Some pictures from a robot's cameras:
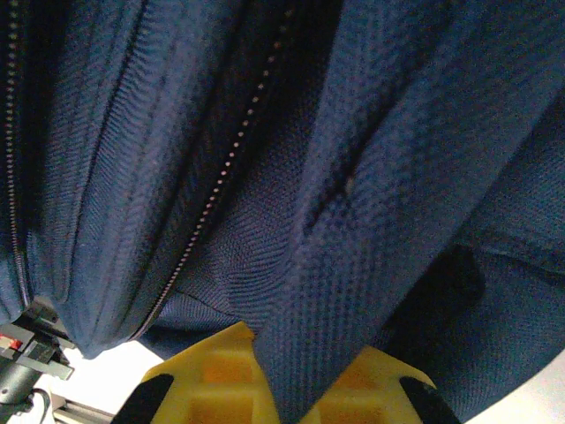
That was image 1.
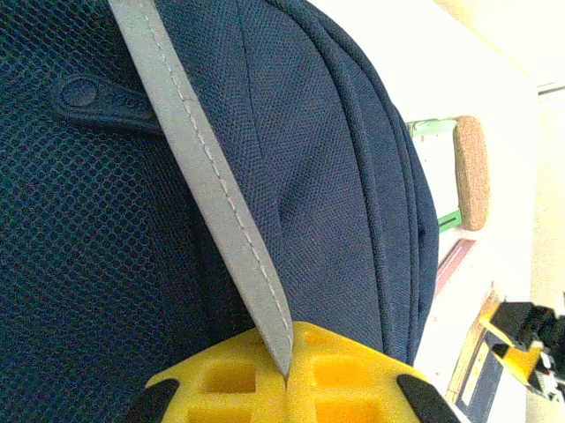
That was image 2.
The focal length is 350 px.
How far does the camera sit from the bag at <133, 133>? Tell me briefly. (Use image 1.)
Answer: About 66 millimeters from the camera.
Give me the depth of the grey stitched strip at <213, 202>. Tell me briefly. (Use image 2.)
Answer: The camera is 69 millimeters from the grey stitched strip at <213, 202>.
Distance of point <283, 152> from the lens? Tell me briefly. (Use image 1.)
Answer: I'd estimate 65 millimeters.
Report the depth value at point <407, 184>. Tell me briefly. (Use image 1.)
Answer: Around 46 millimeters.
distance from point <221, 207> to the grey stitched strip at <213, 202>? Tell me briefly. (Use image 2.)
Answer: About 2 millimeters apart.
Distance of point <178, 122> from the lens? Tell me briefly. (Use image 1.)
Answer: Roughly 61 millimeters from the viewpoint.
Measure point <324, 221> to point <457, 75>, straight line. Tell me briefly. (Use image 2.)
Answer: roughly 498 millimeters
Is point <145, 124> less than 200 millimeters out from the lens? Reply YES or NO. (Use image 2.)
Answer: YES
